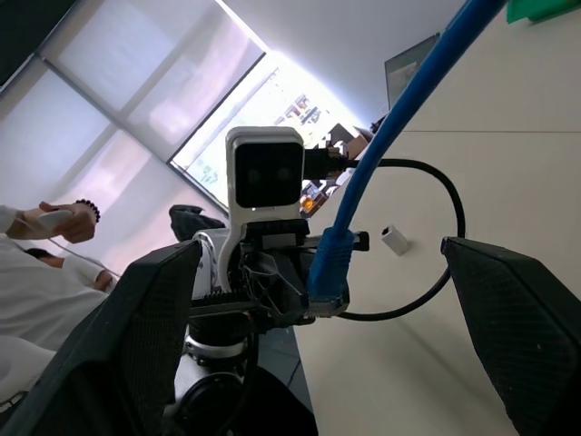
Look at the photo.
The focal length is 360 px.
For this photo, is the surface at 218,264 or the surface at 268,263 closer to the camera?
surface at 268,263
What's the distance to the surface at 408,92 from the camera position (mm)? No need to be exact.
74
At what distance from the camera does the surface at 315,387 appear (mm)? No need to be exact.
380
